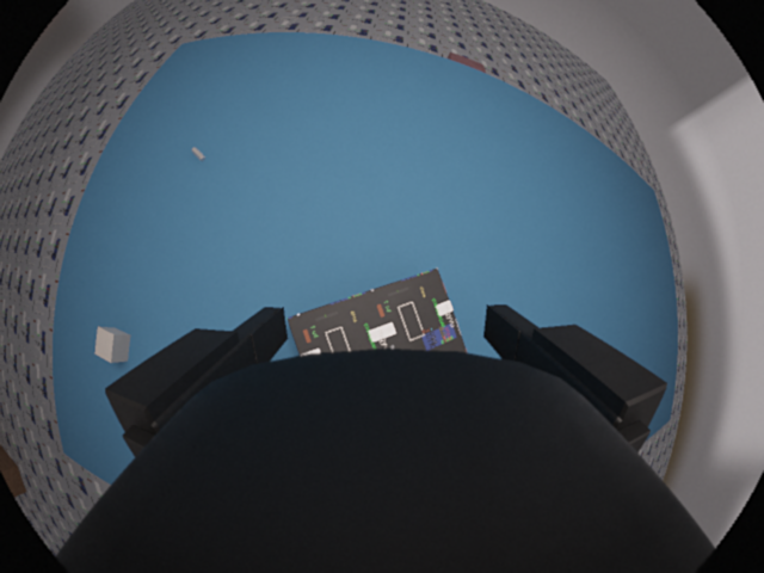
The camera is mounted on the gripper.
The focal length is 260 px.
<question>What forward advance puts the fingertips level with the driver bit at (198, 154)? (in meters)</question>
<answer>0.164</answer>
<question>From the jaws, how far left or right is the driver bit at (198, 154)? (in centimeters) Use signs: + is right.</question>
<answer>-24.9</answer>
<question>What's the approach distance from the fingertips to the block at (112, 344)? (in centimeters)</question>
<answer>2.9</answer>
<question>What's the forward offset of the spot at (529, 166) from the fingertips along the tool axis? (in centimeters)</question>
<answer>29.6</answer>
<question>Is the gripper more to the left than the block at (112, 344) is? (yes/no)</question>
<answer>no</answer>
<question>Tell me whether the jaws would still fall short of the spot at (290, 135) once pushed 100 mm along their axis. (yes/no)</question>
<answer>yes</answer>
